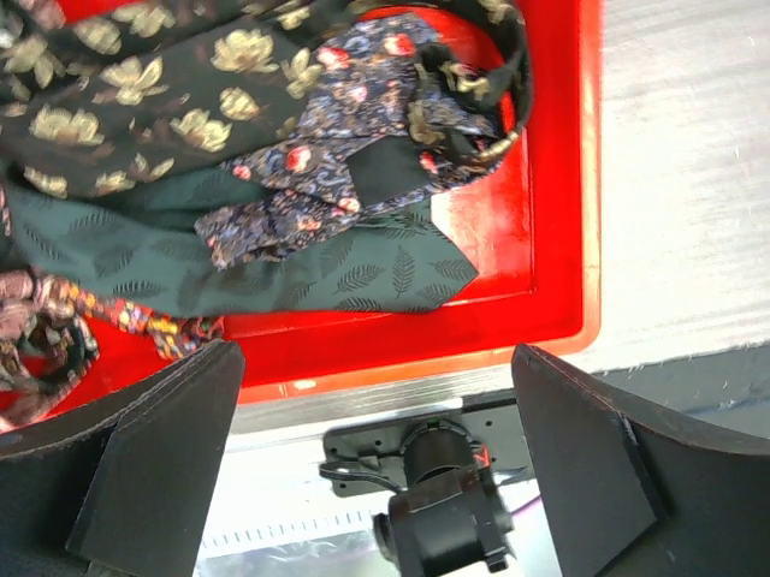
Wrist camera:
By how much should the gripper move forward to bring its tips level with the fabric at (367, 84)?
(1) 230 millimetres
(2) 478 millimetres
(1)
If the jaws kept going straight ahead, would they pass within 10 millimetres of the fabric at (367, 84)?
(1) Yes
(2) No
(2)
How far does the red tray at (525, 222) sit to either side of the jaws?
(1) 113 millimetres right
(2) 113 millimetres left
(1)
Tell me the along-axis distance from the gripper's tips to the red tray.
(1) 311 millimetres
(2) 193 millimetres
(2)
